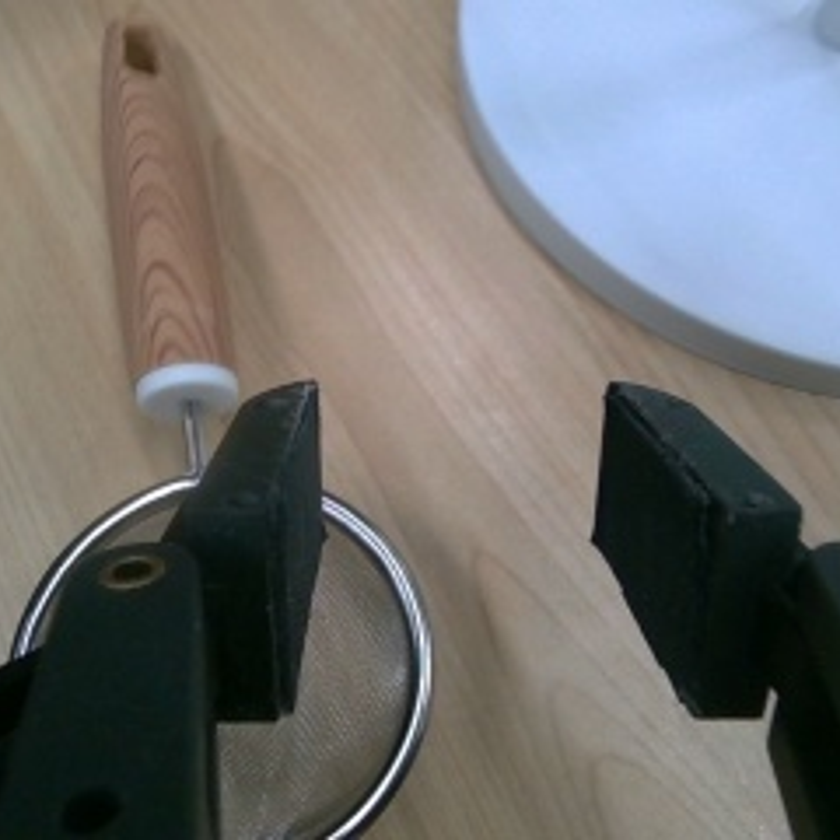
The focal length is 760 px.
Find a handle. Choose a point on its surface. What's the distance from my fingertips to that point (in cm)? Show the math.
Where the fingertips would meet: at (478, 464), depth ≈ 11.2 cm
Handle: at (166, 236), depth ≈ 16.2 cm
Ahead = object depth − fingertip depth = 16.2 − 11.2 = 5.0 cm
Right of the fingertips ≈ -6.2 cm
Down from the fingertips ≈ -4.6 cm
Straight-line distance = √(ahead² + right² + down²) = √(5.0² + (-6.2)² + (-4.6)²) = 9.2 cm
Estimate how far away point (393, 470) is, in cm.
16.8
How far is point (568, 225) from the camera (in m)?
0.18
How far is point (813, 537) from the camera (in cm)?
16.2
